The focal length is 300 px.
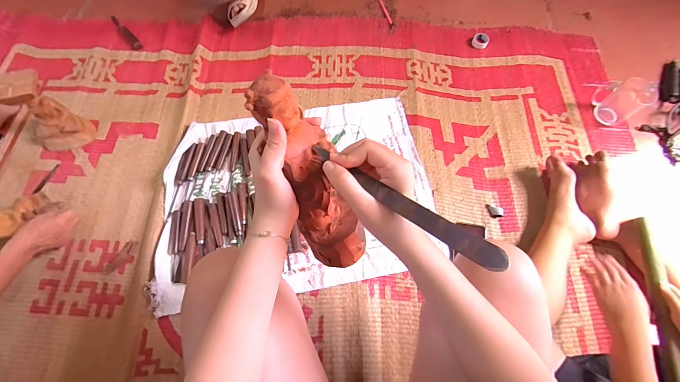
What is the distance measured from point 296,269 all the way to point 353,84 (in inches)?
21.40

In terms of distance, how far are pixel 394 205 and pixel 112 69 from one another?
1.034 m

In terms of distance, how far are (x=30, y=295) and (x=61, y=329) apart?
0.118 m

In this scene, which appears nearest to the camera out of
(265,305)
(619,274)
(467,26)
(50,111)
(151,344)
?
(265,305)

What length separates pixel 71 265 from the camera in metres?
0.699

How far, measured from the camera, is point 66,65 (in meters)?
0.909

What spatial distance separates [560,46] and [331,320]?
1.021 metres

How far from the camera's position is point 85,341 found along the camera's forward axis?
64.0cm

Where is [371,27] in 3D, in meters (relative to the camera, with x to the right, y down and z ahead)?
(0.100, -0.516, 0.950)

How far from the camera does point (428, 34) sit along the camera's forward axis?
0.939 meters

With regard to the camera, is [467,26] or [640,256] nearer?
[640,256]

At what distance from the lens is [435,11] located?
0.972 m

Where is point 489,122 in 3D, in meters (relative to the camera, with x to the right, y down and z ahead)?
(0.412, -0.188, 0.830)

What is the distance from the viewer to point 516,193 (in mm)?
755

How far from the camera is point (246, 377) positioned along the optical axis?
0.316 metres

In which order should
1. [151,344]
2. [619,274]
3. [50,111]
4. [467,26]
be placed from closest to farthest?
[619,274] < [151,344] < [50,111] < [467,26]

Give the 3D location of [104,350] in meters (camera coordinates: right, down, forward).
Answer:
(-0.492, 0.332, 0.629)

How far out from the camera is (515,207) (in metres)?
0.747

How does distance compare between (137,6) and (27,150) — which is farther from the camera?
(137,6)

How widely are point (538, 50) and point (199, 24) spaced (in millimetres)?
1036

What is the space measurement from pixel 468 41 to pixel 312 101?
1.689ft

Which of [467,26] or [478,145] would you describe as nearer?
[478,145]

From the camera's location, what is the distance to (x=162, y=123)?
2.772 feet
